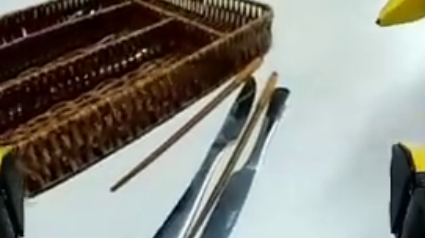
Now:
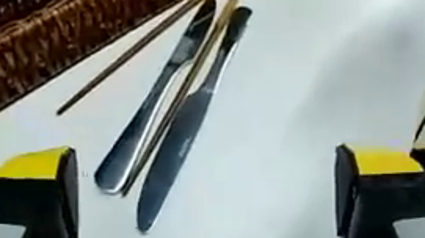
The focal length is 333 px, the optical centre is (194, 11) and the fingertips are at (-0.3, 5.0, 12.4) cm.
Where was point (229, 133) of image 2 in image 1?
[274, 204]
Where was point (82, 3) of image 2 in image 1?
[134, 91]
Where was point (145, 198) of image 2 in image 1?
out of view
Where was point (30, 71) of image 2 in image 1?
[84, 151]
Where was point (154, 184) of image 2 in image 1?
out of view
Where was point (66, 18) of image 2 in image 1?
[119, 103]
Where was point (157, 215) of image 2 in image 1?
out of view
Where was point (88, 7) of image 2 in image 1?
[139, 93]
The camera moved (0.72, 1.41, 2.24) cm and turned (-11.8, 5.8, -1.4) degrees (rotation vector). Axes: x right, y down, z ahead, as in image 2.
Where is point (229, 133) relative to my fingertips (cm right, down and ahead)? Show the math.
In image 1: (274, 204)
Lens distortion: too large to triangulate
Estimated depth ~ 20.5 cm
Right of the camera ~ 2.3 cm
Down from the camera ~ 8.0 cm
Offset = (right, down, depth) - fingertips = (2.3, 8.0, 20.5) - (-0.3, 5.0, 12.4) = (2.6, 3.0, 8.1) cm
Would the fingertips close on that exact spot? no
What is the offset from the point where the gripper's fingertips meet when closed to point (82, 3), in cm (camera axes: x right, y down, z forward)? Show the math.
In image 1: (134, 91)
Lens distortion: too large to triangulate
Estimated depth ~ 23.1 cm
Right of the camera ~ -8.1 cm
Down from the camera ~ -0.5 cm
Offset = (right, down, depth) - fingertips = (-8.1, -0.5, 23.1) - (-0.3, 5.0, 12.4) = (-7.8, -5.5, 10.7) cm
Would the fingertips close on that exact spot? no
